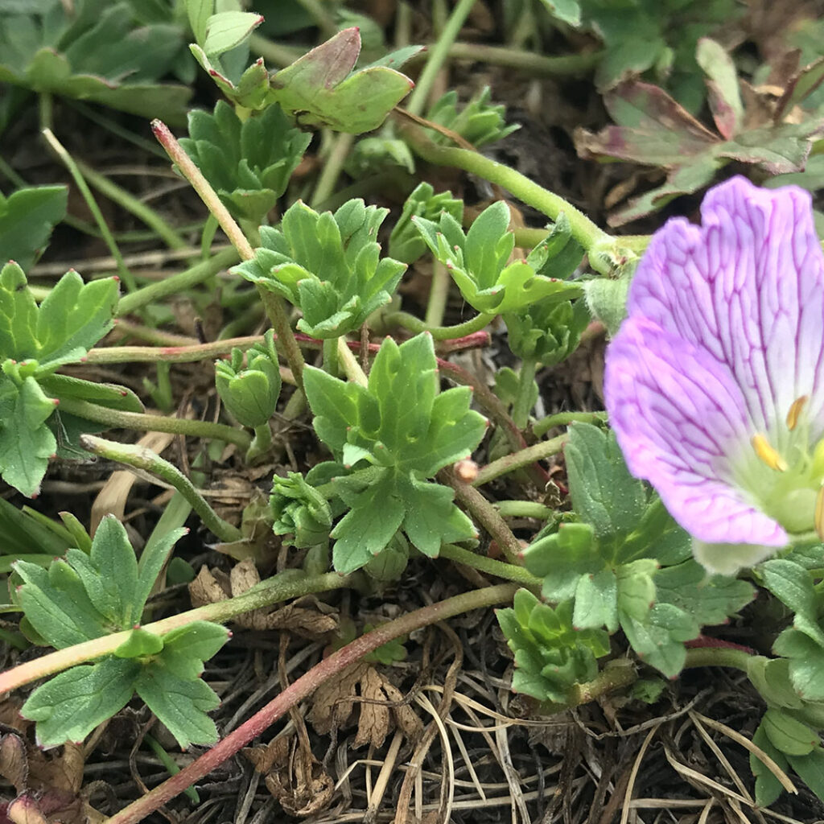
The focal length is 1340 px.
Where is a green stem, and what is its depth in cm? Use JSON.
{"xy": [236, 241], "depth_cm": 9.7}
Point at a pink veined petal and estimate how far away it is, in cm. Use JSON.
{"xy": [683, 433], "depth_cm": 8.0}
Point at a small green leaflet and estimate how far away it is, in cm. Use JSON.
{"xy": [395, 451], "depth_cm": 9.0}
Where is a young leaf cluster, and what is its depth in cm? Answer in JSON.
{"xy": [626, 562], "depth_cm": 8.7}
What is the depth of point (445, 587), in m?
0.10
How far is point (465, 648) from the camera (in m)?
0.10
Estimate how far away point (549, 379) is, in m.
0.12
